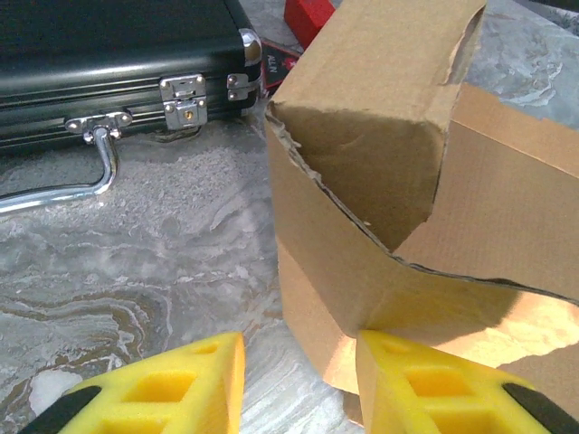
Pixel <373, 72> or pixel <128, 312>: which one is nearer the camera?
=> pixel <373, 72>
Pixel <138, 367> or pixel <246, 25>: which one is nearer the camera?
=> pixel <138, 367>
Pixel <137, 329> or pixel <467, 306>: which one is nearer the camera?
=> pixel <467, 306>
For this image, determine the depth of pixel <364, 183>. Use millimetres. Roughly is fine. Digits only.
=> 78
